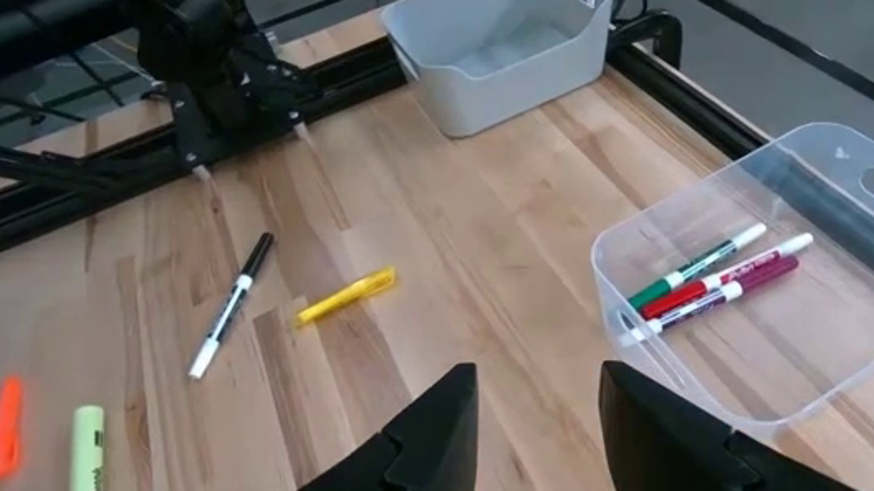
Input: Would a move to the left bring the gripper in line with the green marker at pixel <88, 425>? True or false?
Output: True.
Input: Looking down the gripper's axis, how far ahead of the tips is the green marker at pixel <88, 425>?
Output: ~21.5 cm.
